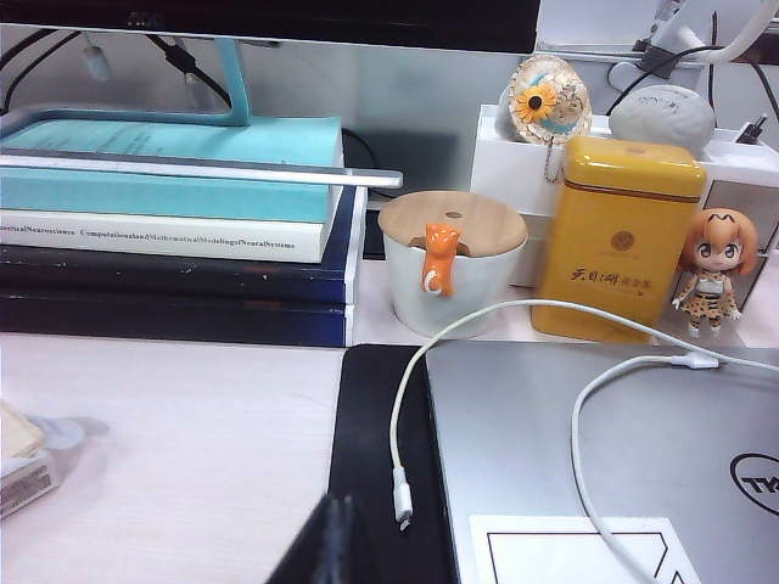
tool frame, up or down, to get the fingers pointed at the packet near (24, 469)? down
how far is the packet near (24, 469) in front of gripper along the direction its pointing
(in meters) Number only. 0.105
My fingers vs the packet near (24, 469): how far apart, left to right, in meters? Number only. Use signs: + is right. -0.160
